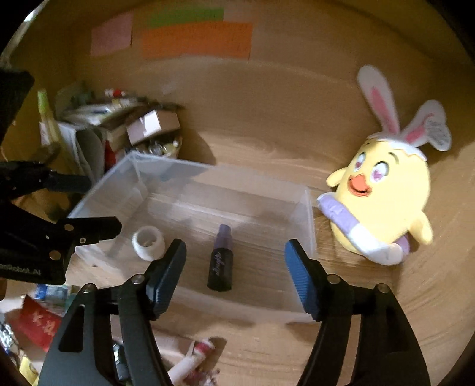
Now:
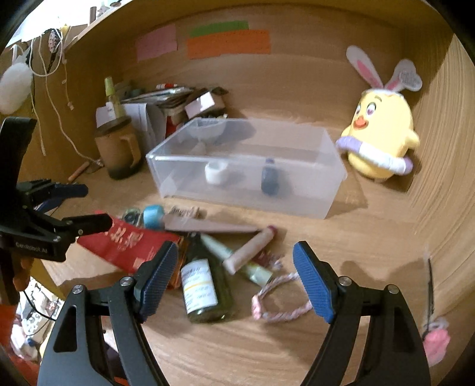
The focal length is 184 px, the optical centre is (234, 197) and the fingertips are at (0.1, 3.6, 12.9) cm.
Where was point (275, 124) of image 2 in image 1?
[239, 170]
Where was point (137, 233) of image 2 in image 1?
[52, 323]
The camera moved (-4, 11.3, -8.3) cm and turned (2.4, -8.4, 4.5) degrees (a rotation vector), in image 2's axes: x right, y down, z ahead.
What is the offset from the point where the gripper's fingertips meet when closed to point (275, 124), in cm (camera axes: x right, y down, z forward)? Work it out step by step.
Same point in image 1: (239, 170)
Lens distortion: too large to triangulate
Estimated depth ≈ 31.1 cm
Right of the camera ≈ 7.6 cm
Down from the camera ≈ -13.3 cm
Offset = (right, down, depth) - fingertips = (7.6, -13.3, 31.1) - (0.1, 3.6, 12.9) = (7.5, -16.9, 18.2) cm
Would the fingertips close on that exact spot? no
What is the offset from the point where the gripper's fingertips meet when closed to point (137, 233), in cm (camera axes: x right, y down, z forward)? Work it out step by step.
Same point in image 1: (52, 323)
Lens distortion: too large to triangulate
Estimated depth ≈ 18.6 cm
Right of the camera ≈ -11.1 cm
Down from the camera ≈ 4.2 cm
Offset = (right, down, depth) - fingertips = (-11.1, 4.2, 18.6) - (0.1, 3.6, 12.9) = (-11.2, 0.6, 5.7) cm
Would the fingertips close on that exact spot? no
